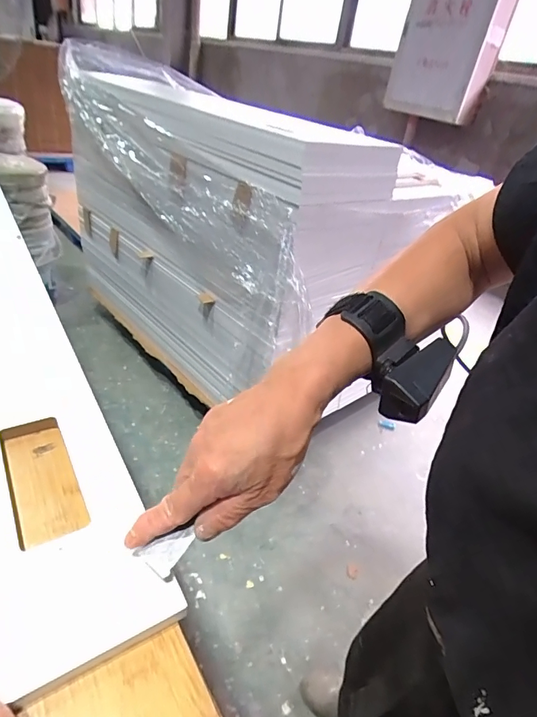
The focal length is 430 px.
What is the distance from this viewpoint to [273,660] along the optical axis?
939 millimetres

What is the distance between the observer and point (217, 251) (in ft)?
3.60

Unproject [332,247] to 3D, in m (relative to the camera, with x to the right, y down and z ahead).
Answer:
(0.158, -0.274, 1.064)

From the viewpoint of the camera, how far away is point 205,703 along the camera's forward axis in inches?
9.42

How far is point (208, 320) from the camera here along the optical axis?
49.95 inches

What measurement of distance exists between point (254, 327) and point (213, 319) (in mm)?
232

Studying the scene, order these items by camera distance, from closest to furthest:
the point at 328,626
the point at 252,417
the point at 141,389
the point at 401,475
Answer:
the point at 252,417, the point at 328,626, the point at 401,475, the point at 141,389

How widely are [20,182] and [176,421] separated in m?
1.04

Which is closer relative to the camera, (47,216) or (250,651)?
(250,651)

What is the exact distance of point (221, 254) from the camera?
1.09 meters

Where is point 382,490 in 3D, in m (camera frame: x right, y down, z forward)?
(0.374, 0.435, 1.422)

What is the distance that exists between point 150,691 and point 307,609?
0.93 meters

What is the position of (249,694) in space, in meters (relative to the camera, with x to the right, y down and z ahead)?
(-0.040, 0.689, 0.887)

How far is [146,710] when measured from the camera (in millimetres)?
233

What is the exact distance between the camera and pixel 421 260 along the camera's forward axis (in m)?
0.32

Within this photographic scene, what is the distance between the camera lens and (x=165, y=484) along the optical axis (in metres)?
1.24

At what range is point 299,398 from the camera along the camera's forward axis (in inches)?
10.65

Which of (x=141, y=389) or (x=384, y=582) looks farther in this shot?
(x=141, y=389)

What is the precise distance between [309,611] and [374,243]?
93.9 cm

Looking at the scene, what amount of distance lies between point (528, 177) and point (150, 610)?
1.186 feet

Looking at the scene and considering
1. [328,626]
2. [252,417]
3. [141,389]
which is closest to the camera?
[252,417]

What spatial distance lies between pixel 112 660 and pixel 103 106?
151.9 cm

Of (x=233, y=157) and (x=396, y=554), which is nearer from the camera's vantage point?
(x=233, y=157)
